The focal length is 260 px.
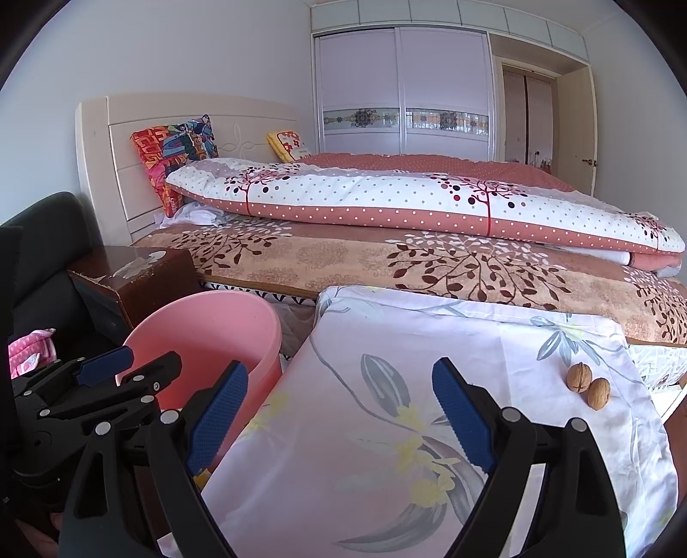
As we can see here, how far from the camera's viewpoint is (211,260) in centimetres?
54.3

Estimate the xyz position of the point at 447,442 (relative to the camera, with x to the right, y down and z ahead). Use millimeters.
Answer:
(94, 133, 193)

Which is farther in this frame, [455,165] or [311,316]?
[455,165]

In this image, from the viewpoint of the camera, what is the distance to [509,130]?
7.702ft

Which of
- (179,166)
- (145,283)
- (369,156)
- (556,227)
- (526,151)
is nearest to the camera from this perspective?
(145,283)

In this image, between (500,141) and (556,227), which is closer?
(556,227)

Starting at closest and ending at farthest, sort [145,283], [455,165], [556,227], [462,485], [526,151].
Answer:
[462,485] < [145,283] < [556,227] < [455,165] < [526,151]

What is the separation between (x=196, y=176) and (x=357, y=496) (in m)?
0.892

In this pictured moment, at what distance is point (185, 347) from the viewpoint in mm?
357

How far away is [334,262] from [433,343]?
0.795ft

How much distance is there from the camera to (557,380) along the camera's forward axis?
0.221 metres

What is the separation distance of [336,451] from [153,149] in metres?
1.058

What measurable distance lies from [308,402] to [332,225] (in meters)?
0.480

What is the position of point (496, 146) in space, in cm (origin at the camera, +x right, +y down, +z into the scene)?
(143.6, -135.2, 187.2)

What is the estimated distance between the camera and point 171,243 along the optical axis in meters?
0.640

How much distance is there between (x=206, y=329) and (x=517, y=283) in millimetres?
520

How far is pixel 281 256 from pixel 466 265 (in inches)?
13.87

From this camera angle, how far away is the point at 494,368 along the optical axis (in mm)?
257

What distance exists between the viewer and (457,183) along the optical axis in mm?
532

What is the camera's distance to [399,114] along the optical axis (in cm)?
204.3

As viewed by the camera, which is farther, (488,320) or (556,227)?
(556,227)

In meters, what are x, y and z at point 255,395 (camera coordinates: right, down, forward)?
(-0.082, 0.100, 0.232)

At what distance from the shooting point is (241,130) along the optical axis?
4.024ft
